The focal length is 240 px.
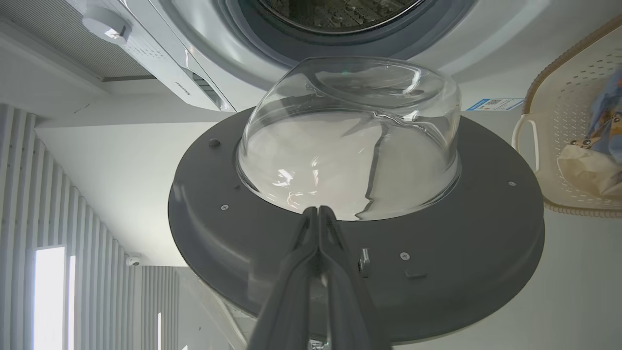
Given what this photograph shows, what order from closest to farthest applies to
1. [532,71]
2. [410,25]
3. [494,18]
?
[494,18] < [410,25] < [532,71]

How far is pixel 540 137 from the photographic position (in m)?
0.38

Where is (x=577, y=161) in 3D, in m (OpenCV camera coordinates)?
(0.410, -0.020, 0.346)

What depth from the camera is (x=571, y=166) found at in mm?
347

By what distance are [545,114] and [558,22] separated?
0.451ft

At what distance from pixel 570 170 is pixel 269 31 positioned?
501 millimetres

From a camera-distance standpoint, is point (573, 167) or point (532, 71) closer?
point (573, 167)

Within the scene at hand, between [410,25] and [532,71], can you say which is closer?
[410,25]

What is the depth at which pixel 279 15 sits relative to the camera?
372mm

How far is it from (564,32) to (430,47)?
190 mm

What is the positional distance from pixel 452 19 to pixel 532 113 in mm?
207

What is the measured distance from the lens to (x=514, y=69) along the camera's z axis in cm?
43.5

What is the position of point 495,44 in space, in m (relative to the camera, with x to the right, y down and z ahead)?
(0.296, -0.206, 0.368)

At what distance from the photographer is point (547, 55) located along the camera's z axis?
1.262 feet

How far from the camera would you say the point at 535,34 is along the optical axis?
1.095ft

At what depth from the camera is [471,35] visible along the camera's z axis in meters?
0.36

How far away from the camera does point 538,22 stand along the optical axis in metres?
0.31

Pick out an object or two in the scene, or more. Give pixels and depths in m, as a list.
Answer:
- basket (558,97): 0.365 m
